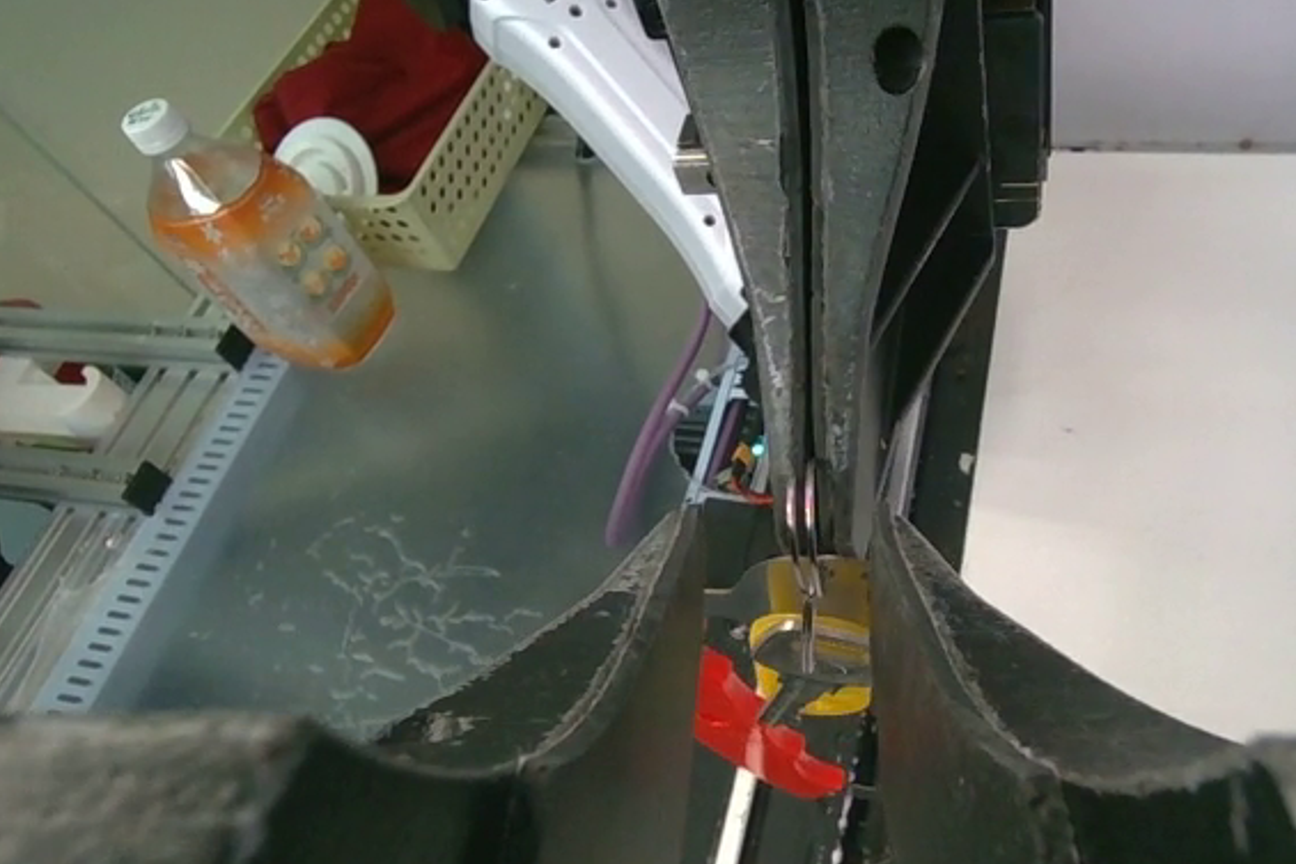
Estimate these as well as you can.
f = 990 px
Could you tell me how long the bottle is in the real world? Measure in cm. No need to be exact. 20
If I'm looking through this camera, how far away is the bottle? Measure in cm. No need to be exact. 60
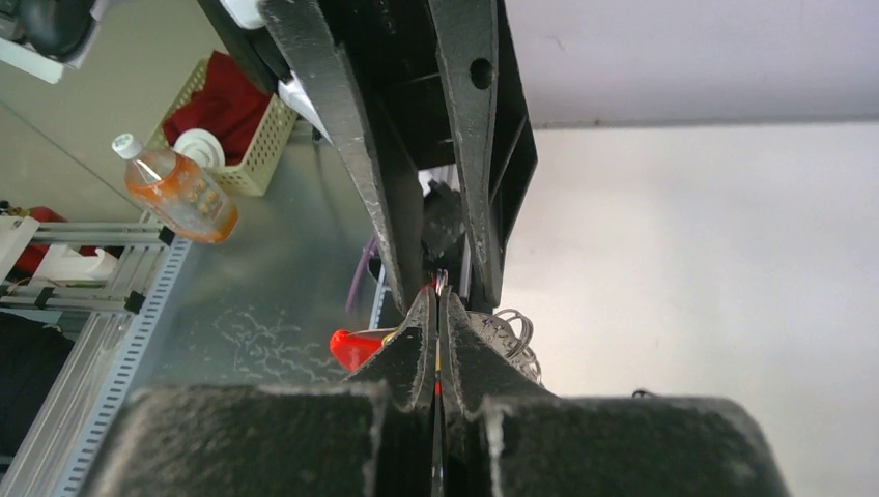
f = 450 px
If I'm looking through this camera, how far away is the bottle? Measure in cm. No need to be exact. 60
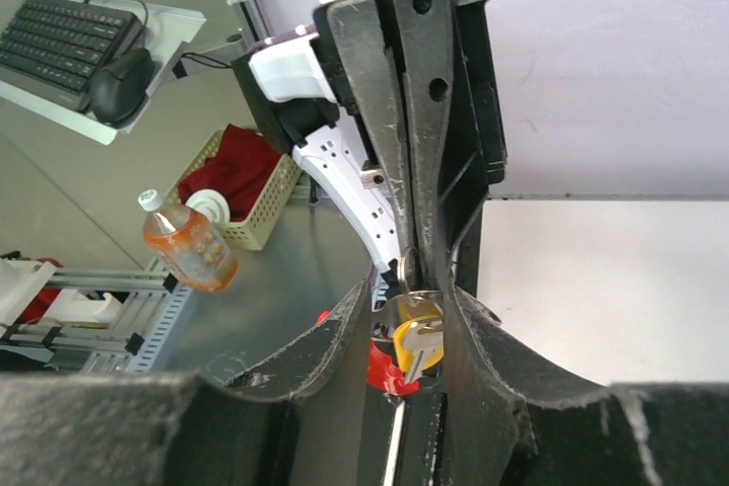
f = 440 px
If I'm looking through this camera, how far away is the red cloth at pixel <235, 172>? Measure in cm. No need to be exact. 89
